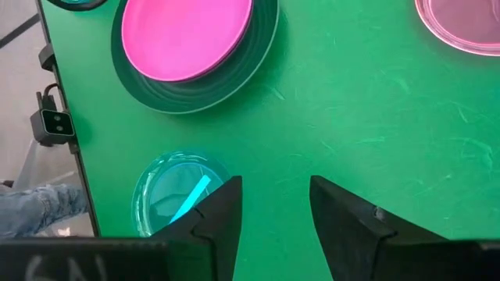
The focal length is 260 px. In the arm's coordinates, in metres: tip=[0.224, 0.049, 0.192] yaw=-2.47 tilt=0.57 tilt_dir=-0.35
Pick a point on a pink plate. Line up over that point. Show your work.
Pink plate: at (181, 33)
Going straight down, the gripper lands at: (314, 177)
Gap right in the image ≈ -0.162 m
Gap up in the image ≈ 0.189 m
Image right, in the arm's axes = (cos(yaw), sin(yaw)) = (cos(-2.47), sin(-2.47)) = (-0.783, -0.622)
Image up, in the arm's axes = (-sin(yaw), cos(yaw)) = (0.622, -0.783)
Move = gap right * image right + gap up * image up = -0.162 * (-0.783, -0.622) + 0.189 * (0.622, -0.783) = (0.244, -0.047) m
New position = tip + move = (0.224, 0.049) + (0.244, -0.047) = (0.468, 0.002) m
Distance to move = sqrt(0.244^2 + (-0.047)^2) = 0.248 m
Already lined up (within 0.02 m)? 0.248 >= 0.02, so no
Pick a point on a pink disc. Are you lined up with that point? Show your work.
Pink disc: at (462, 20)
Going straight down, the gripper lands at: (314, 177)
Gap right in the image ≈ 0.160 m
Gap up in the image ≈ 0.167 m
Image right, in the arm's axes = (cos(yaw), sin(yaw)) = (cos(-2.47), sin(-2.47)) = (-0.783, -0.622)
Image up, in the arm's axes = (-sin(yaw), cos(yaw)) = (0.622, -0.783)
Move = gap right * image right + gap up * image up = 0.160 * (-0.783, -0.622) + 0.167 * (0.622, -0.783) = (-0.021, -0.230) m
New position = tip + move = (0.224, 0.049) + (-0.021, -0.230) = (0.203, -0.181) m
Distance to move = sqrt((-0.021)^2 + (-0.230)^2) = 0.231 m
Lined up (within 0.02 m)? 0.231 >= 0.02, so no
